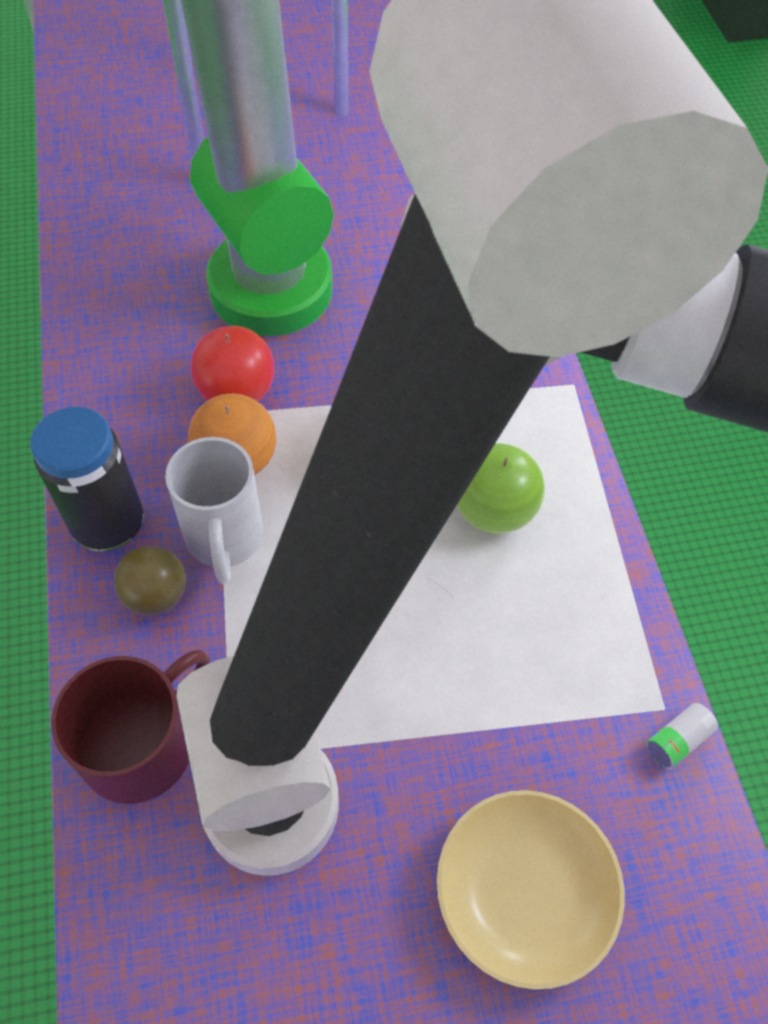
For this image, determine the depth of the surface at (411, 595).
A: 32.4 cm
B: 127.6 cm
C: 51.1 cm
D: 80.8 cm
D
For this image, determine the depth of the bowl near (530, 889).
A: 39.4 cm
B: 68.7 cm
B
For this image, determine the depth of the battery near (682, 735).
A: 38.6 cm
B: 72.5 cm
B
